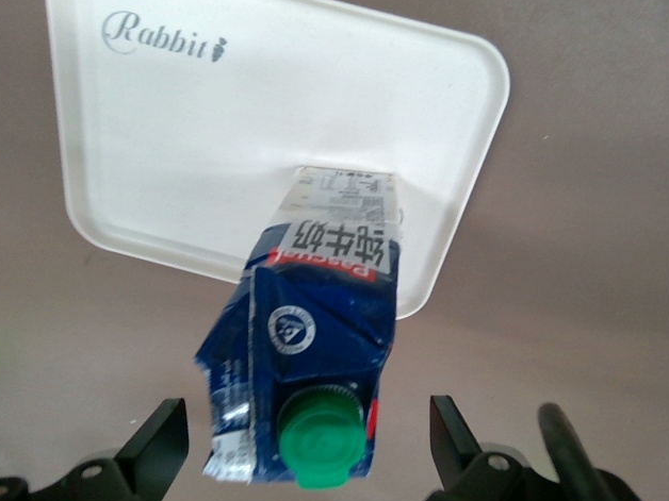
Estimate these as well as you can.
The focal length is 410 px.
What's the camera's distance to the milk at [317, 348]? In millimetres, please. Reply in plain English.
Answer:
The milk at [317, 348] appears at a camera distance of 146 mm.
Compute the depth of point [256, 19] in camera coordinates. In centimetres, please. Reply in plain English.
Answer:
The estimated depth of point [256, 19] from the camera is 26.2 cm.
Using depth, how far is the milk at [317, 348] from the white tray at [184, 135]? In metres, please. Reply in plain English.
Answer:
The segment joining the milk at [317, 348] and the white tray at [184, 135] has a length of 0.221 m.
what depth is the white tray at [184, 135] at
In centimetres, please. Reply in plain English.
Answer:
The camera sees the white tray at [184, 135] at a depth of 30.1 cm.
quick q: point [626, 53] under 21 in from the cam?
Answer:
yes
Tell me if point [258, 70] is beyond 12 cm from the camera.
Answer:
yes
